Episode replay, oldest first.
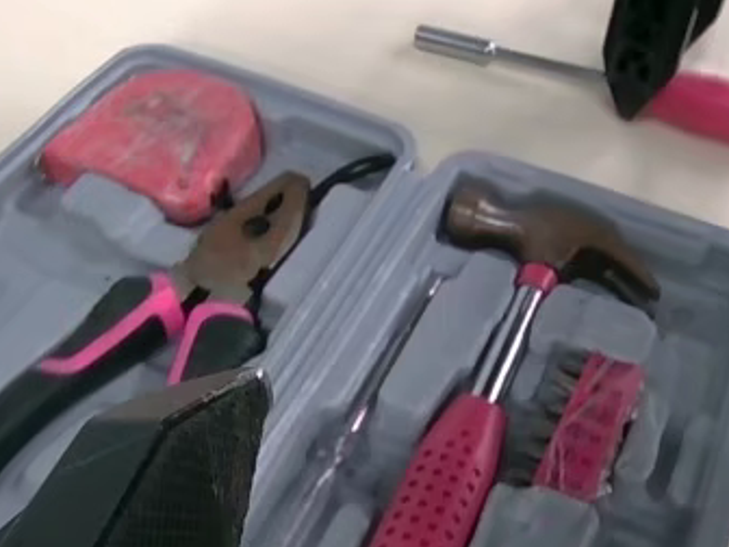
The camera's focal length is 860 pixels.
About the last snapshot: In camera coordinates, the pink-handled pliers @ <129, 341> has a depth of 23.6 cm.
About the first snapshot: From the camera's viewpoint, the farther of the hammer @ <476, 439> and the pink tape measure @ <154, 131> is the pink tape measure.
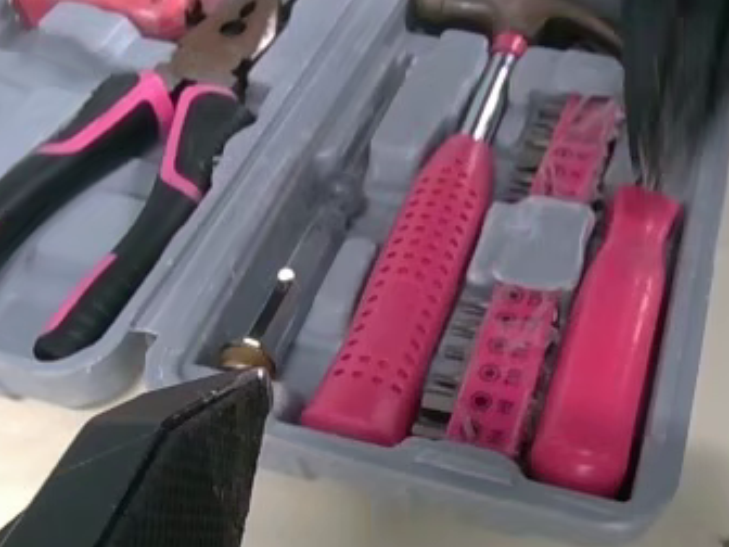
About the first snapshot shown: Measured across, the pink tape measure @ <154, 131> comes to 6.2 cm.
